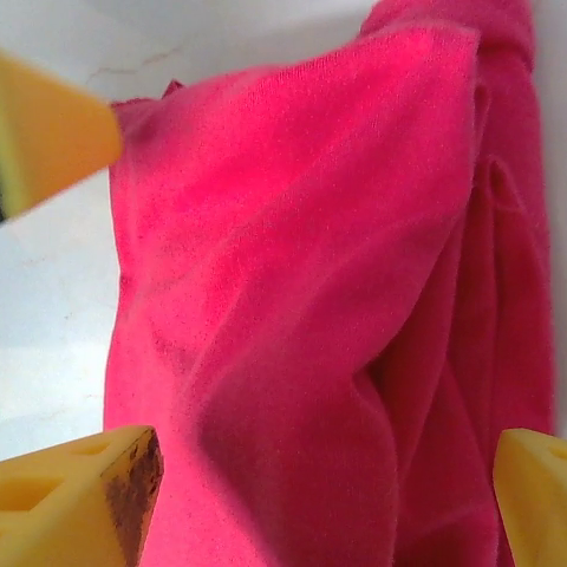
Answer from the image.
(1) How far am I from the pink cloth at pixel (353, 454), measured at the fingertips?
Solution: 0.6 cm.
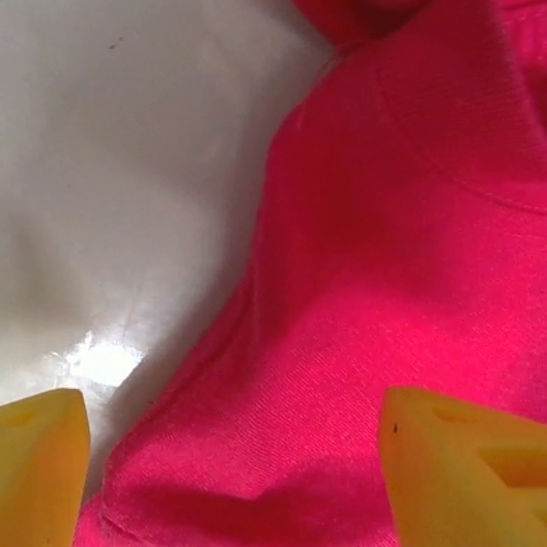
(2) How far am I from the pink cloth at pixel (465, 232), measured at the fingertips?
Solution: 5.5 cm.
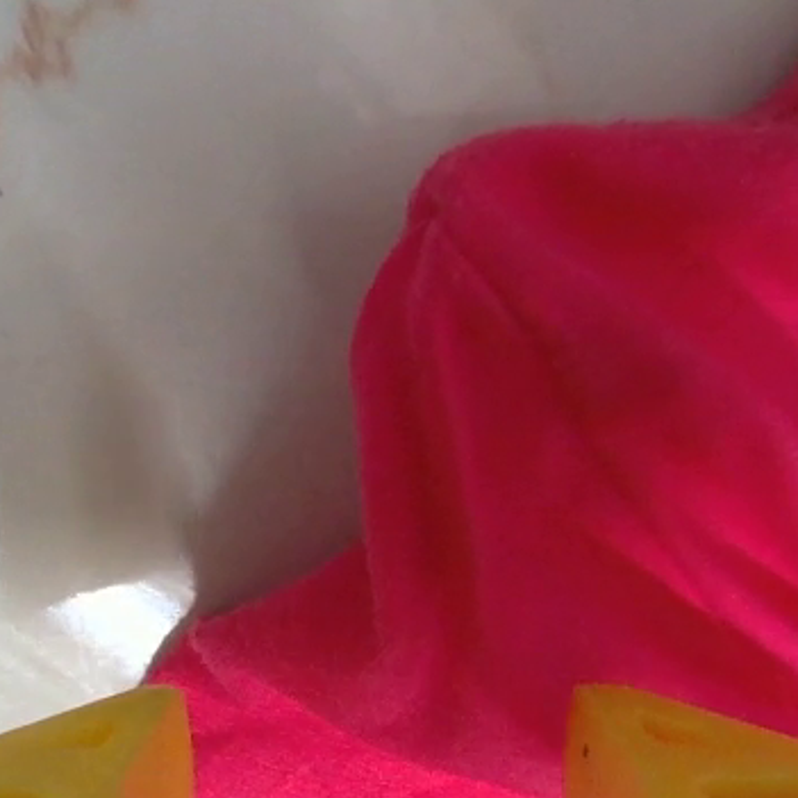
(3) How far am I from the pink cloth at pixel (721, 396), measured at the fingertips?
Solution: 5.5 cm.
